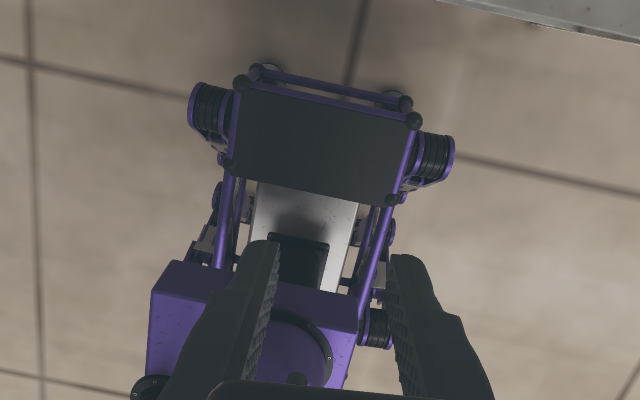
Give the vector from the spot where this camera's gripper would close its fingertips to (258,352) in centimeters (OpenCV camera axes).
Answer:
(-2.0, 1.4, -4.5)

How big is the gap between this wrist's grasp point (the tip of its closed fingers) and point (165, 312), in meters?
0.514

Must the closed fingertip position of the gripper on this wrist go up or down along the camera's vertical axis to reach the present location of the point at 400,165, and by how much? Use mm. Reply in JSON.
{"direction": "up", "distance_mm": 85}

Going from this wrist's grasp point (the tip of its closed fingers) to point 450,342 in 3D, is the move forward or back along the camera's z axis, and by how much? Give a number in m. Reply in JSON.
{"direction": "back", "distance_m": 0.052}

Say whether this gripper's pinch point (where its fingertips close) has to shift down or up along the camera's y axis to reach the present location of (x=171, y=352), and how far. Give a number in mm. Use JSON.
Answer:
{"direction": "down", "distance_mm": 179}

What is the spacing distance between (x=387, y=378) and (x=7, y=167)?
1458mm

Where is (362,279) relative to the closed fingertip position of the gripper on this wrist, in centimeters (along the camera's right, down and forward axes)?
(8.1, 13.5, 80.9)

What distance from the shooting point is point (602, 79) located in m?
1.317

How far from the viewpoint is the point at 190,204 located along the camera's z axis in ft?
5.057

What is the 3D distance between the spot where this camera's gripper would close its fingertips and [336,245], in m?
0.814

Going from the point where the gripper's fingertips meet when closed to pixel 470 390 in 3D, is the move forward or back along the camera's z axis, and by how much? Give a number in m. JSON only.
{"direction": "back", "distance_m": 0.068}

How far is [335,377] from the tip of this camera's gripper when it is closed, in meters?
0.528

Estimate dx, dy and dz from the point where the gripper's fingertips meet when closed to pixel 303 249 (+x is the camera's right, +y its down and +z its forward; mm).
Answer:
(-36, 70, 753)

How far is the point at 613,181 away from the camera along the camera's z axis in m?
1.428

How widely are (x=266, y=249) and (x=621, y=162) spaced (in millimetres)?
1536

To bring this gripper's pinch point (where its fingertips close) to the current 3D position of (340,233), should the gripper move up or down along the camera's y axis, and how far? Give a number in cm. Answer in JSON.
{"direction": "down", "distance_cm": 4.3}

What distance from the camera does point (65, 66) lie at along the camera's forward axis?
4.566ft

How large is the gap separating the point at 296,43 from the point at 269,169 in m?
0.577

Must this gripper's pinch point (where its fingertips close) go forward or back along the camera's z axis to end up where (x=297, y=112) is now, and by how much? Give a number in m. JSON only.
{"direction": "forward", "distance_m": 0.676}

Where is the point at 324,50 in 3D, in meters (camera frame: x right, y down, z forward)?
(0.012, -0.408, 1.331)
